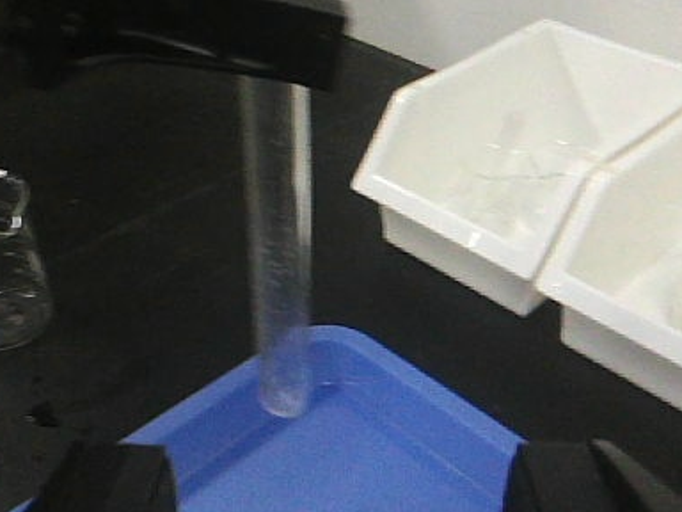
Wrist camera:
What's the spatial distance between pixel <681, 82> and the white open-front bins @ <666, 253>?
Approx. 132 millimetres
Please tell me the depth of pixel <681, 82> as seen from the camera.
Approx. 672 millimetres
Work out how far the white open-front bins @ <666, 253> is from the camera's viewpoint.
Approx. 651 millimetres
how far between pixel <487, 441> and pixel <521, 52>
Approx. 363 millimetres
Estimate the distance from the camera to pixel <521, 52>.
Approx. 715 millimetres
I want to know how far pixel <467, 463> is from the camera.
Approx. 487 millimetres
Tell me the distance from the camera to pixel <652, 43>.
Approx. 746 millimetres
